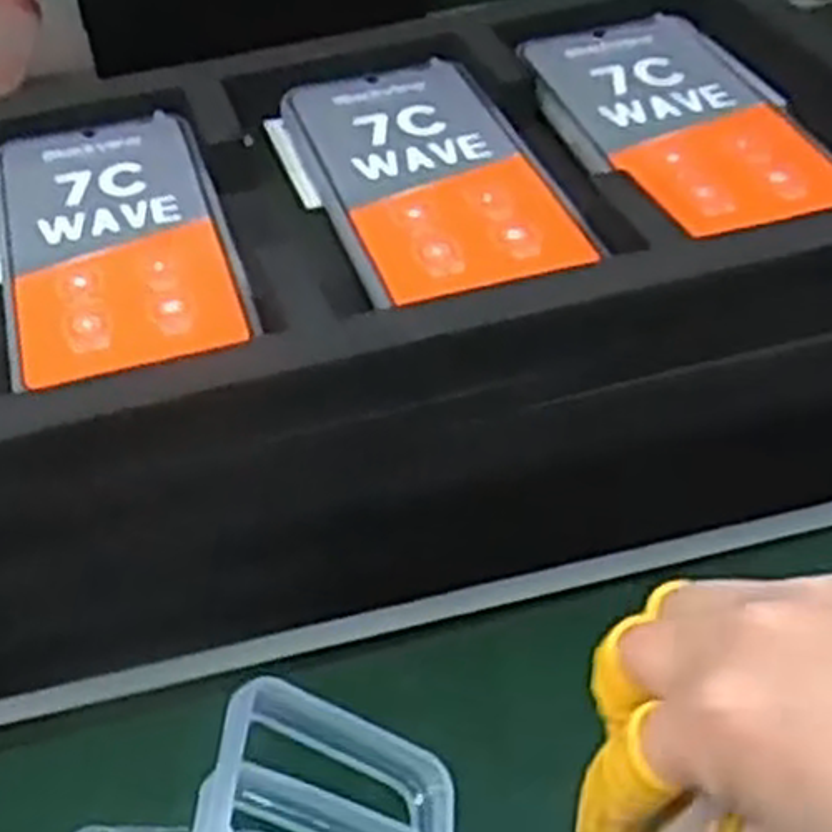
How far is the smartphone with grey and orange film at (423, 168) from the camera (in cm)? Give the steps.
Endpoints: (282, 101), (602, 256)
Actual size: about 13.0 cm
Apparent size = sqrt((602 - 282)^2 + (256 - 101)^2) = 356 px
Focal length: about 1220 px
Distance from the camera = focal length * actual size / apparent size = 1220 * 13.0 / 356 = 44.6 cm
